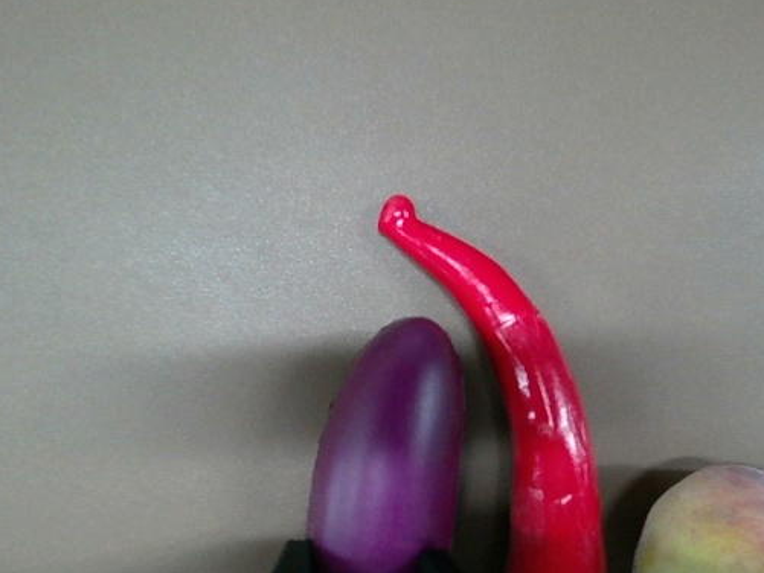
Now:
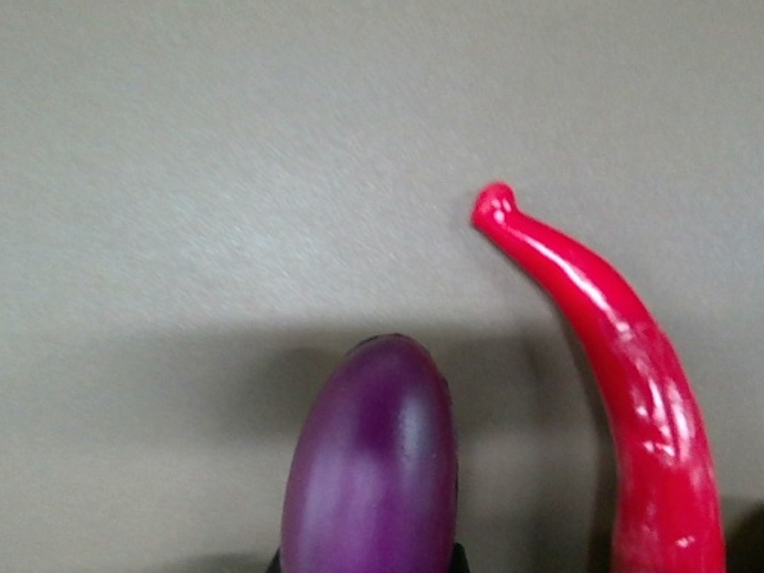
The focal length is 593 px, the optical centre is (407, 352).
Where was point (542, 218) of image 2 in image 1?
[438, 225]
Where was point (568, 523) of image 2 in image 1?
[473, 490]
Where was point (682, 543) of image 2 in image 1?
[561, 500]
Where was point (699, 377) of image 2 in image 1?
[584, 360]
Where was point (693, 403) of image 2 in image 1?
[568, 381]
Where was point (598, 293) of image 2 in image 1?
[485, 288]
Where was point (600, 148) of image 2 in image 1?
[489, 164]
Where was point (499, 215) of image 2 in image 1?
[400, 223]
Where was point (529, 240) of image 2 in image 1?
[426, 244]
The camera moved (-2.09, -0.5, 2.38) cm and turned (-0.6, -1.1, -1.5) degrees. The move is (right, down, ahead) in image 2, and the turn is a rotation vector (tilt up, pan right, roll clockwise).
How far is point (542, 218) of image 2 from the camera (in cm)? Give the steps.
Match in image 1: (438, 225)
Lens distortion: small
With the camera's turn undone = (438, 225) rotated by (0.6, 1.1, 1.5) degrees = (453, 219)
Disparity in x = 453 - 542 = -89 px
Pixels from centre = 453 - 407 = 46 px
Depth = (focal length * move right - pixels from centre * move ahead) / disparity = (593 * (-2.09) - 46 * 2.38) / (-89) = (-1239.37 - 109.48) / (-89) = -1348.85 / (-89) = 15.2 cm
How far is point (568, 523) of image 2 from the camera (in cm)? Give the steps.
Match in image 1: (473, 490)
Lens distortion: small
With the camera's turn undone = (473, 490) rotated by (0.6, 1.1, 1.5) degrees = (481, 486)
Disparity in x = 481 - 568 = -87 px
Pixels from centre = 481 - 407 = 74 px
Depth = (focal length * move right - pixels from centre * move ahead) / disparity = (593 * (-2.09) - 74 * 2.38) / (-87) = (-1239.37 - 176.12) / (-87) = -1415.49 / (-87) = 16.3 cm
